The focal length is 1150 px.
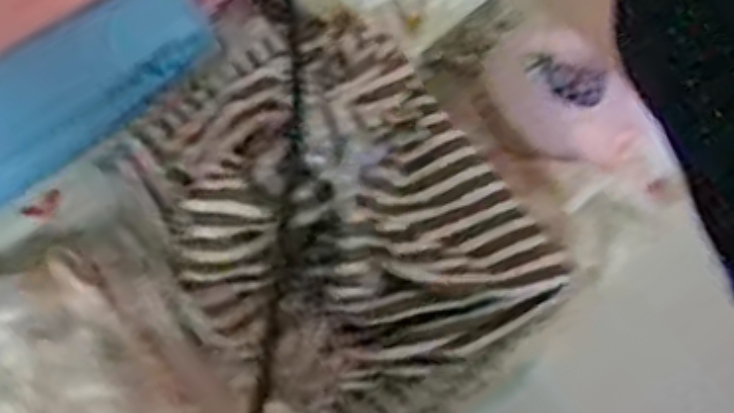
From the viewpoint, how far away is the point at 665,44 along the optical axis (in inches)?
11.61

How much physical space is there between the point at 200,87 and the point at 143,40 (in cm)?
3.5

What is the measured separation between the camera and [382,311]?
47.5 cm

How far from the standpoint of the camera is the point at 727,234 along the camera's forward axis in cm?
30.2

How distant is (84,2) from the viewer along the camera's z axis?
551 millimetres

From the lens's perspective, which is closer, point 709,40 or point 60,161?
point 709,40

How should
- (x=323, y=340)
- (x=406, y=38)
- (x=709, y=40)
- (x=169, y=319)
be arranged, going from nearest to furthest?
(x=709, y=40) → (x=323, y=340) → (x=169, y=319) → (x=406, y=38)

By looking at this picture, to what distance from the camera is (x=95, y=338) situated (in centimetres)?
52.1

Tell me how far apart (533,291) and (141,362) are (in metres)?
0.175

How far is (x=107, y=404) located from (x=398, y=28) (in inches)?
9.11

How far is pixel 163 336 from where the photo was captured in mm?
517

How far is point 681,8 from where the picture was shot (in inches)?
11.49

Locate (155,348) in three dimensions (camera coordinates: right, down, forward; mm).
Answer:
(-93, 63, 514)

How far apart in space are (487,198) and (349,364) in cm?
10.2

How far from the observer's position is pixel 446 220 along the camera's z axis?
19.88 inches

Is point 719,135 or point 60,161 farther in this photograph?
point 60,161

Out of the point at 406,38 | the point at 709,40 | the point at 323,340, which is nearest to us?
the point at 709,40

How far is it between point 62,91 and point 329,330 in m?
0.186

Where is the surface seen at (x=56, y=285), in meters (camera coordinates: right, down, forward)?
(-0.142, 0.036, 0.538)

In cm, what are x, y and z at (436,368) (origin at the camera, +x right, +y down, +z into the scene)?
(3.0, 7.0, 49.7)

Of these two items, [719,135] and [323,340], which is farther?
[323,340]

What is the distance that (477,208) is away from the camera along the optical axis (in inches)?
20.22

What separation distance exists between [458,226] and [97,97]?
0.611 feet
